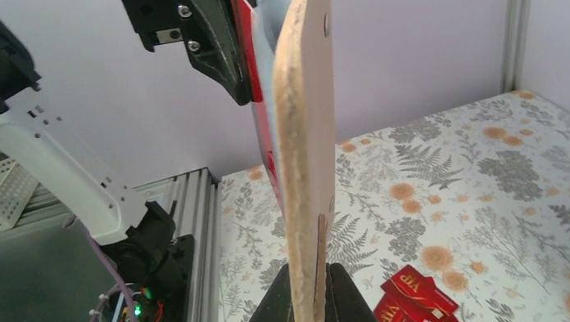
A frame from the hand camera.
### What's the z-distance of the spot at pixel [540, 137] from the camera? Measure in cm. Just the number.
60.8

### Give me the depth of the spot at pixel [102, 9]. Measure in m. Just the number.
0.612

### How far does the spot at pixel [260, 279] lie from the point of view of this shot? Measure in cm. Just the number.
53.1

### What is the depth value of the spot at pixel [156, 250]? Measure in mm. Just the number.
478

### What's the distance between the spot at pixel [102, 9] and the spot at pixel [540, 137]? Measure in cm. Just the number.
80.8

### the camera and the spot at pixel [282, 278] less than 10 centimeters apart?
Yes

